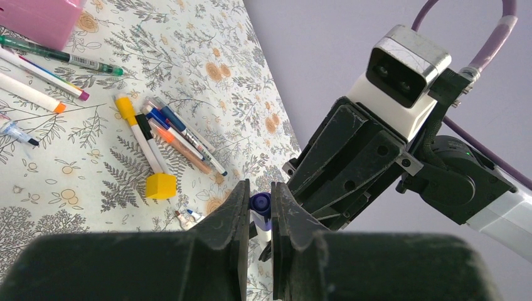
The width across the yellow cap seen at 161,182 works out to 3.4 centimeters.
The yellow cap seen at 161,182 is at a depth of 31.5 centimeters.
